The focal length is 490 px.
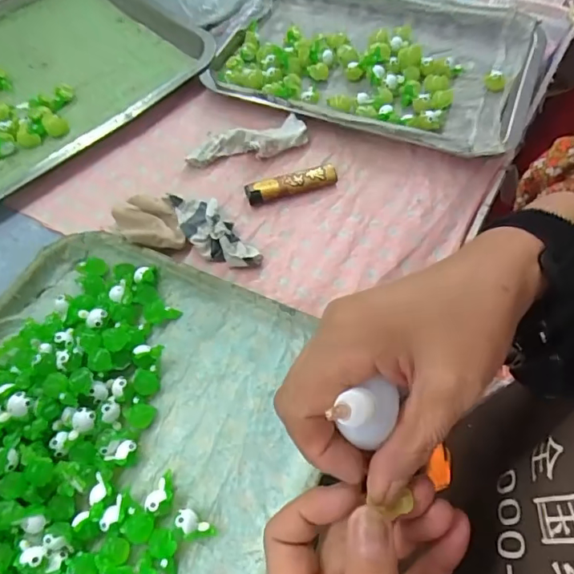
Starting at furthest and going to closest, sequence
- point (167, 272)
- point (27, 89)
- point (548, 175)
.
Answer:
point (27, 89) → point (167, 272) → point (548, 175)

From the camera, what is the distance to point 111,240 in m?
0.388

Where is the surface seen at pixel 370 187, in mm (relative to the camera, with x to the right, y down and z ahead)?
(73, -87, 432)

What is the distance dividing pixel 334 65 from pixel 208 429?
380 millimetres

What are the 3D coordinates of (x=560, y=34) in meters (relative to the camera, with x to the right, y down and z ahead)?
(0.292, -0.270, 0.527)

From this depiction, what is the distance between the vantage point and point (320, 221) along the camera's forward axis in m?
0.417

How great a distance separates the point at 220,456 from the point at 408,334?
16.8 centimetres

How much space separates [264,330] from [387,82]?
0.929ft

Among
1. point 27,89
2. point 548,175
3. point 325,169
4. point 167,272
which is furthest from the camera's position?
point 27,89

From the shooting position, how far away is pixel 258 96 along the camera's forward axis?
467 millimetres

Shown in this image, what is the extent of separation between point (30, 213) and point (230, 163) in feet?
0.589

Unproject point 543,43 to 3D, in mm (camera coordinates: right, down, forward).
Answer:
(254, -241, 489)

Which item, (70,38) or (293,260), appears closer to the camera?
(293,260)

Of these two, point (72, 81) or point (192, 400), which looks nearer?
point (192, 400)

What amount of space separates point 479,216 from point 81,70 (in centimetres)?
42.7

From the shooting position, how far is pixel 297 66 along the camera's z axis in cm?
50.0

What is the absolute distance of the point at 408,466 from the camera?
223 millimetres

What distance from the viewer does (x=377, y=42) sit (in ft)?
1.632

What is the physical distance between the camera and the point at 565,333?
0.269 meters

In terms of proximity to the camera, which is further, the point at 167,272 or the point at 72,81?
the point at 72,81

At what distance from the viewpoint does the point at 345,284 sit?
0.386 m

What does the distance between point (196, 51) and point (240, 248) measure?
251 mm

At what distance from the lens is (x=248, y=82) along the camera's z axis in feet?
1.610
